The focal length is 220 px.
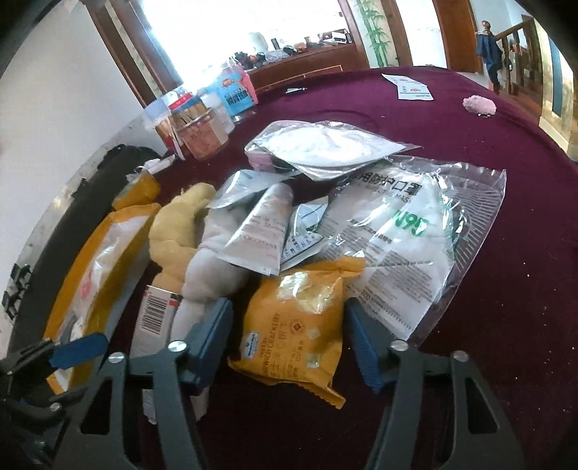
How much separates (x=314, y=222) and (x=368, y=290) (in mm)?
66

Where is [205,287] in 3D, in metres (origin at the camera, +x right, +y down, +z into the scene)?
(-0.050, 0.027, 0.128)

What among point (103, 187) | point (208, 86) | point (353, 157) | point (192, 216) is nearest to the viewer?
point (353, 157)

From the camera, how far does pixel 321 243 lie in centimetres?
13.7

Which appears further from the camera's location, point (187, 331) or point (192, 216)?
point (192, 216)

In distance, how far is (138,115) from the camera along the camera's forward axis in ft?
4.033

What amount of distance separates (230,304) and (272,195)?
0.101 meters

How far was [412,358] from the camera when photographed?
2.43 inches

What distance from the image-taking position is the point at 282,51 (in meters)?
0.850

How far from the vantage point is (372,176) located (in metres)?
0.164

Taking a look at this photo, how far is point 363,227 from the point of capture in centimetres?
13.8

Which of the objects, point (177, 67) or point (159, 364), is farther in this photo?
point (177, 67)

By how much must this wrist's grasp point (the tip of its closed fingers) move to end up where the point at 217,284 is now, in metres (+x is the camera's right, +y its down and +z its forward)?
(-0.044, -0.011, 0.001)

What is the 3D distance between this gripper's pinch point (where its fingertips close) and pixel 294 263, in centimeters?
2.5

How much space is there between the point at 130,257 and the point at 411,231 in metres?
0.268

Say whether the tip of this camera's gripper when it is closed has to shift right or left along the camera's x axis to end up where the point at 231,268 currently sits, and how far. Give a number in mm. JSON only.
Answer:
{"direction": "left", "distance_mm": 37}

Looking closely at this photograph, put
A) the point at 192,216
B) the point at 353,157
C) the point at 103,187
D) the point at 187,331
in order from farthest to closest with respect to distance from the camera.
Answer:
the point at 103,187 → the point at 192,216 → the point at 353,157 → the point at 187,331

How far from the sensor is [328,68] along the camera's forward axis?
87.3 centimetres

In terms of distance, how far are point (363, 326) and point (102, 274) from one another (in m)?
0.286

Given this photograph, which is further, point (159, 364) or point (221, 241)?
point (221, 241)

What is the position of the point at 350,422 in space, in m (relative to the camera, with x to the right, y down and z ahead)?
(0.032, 0.091, 0.083)

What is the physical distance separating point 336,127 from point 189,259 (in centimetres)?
20.2

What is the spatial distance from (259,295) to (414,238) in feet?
0.304

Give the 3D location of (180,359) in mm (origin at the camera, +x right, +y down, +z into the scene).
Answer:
(-39, 42, 65)

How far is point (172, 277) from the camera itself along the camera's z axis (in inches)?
6.25

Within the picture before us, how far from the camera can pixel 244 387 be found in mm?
113

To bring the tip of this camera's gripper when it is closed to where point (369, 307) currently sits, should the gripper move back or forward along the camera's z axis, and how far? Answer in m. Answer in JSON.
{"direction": "back", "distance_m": 0.022}
